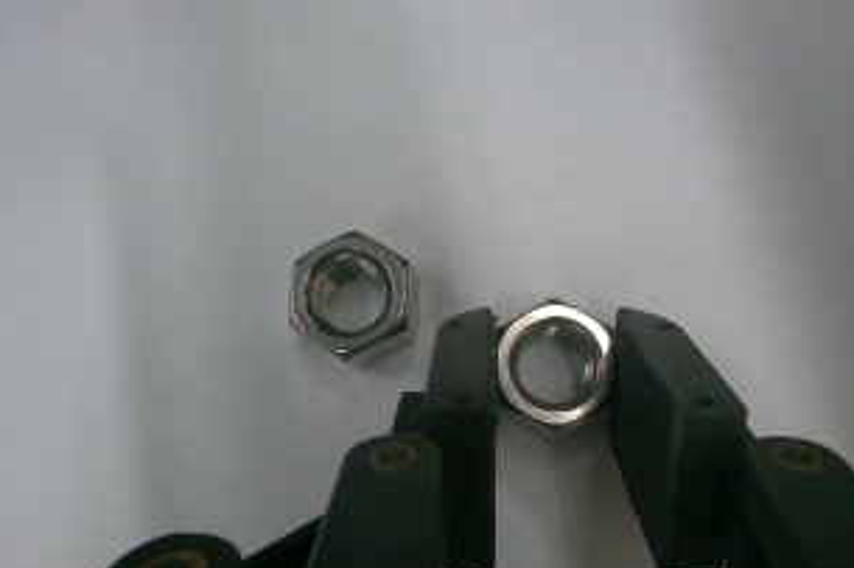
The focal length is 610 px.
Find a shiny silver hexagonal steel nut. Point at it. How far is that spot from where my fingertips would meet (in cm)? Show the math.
Where the fingertips would meet: at (545, 370), depth ≈ 11.2 cm
Shiny silver hexagonal steel nut: at (553, 320), depth ≈ 9.3 cm
Ahead = object depth − fingertip depth = 9.3 − 11.2 = -1.9 cm
Right of the fingertips ≈ 0.0 cm
Down from the fingertips ≈ -0.9 cm
Total distance = √(ahead² + right² + down²) = √((-1.9)² + 0.0² + (-0.9)²) = 2.1 cm
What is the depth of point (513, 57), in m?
0.12
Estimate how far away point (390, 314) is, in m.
0.10
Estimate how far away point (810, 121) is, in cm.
12.0
